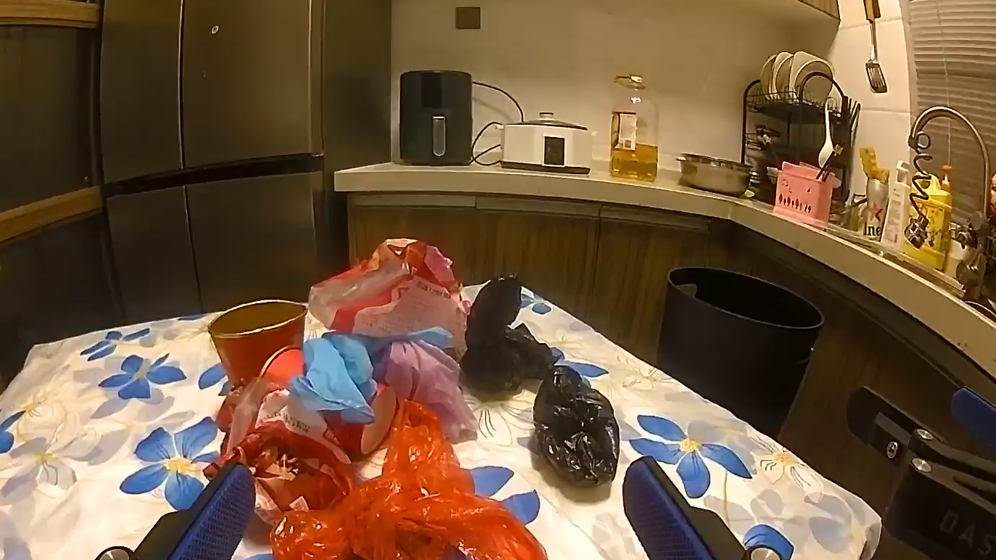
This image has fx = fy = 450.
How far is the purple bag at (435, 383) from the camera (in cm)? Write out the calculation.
Actual span ≈ 3.7 cm
Edges: (420, 402), (454, 360)
Span in the image = √((454 - 420)² + (402 - 360)²) = 54 px
Depth = focal length × actual span / span in the image = 450 × 3.7 / 54 = 30.8 cm
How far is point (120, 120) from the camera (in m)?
0.888
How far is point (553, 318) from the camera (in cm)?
59.6
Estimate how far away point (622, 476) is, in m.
0.297
